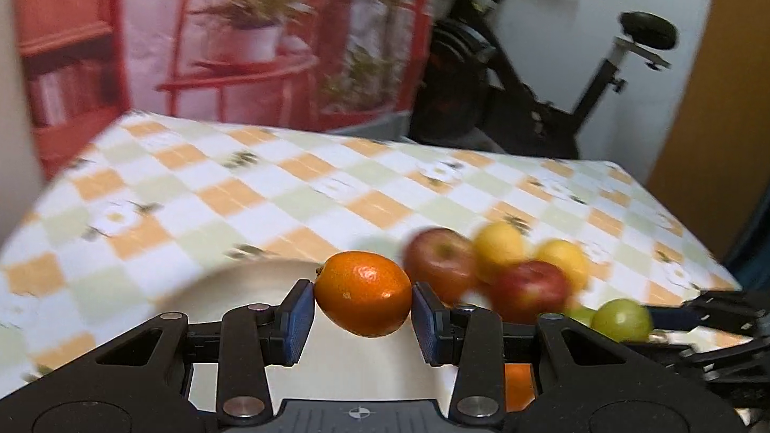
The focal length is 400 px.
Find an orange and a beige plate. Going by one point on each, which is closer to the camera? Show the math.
Orange: pixel (363, 291), depth ≈ 14.3 cm
Beige plate: pixel (343, 365), depth ≈ 25.2 cm
Compare the depths: 14.3 < 25.2
Closer to the camera: orange
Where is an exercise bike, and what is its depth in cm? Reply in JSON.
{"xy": [458, 111], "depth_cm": 146.0}
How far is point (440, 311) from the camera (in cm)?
11.5
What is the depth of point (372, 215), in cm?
41.3
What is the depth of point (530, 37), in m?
1.42
